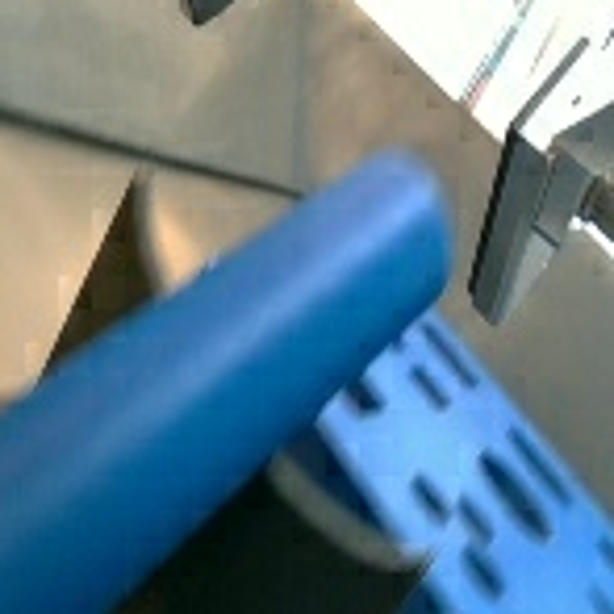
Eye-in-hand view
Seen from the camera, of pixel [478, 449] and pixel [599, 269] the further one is pixel [599, 269].
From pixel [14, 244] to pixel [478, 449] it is 8.9 in.
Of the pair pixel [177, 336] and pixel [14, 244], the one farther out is pixel [14, 244].
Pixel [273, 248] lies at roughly 6.5 in from the camera.
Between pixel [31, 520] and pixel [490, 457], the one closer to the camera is pixel [31, 520].
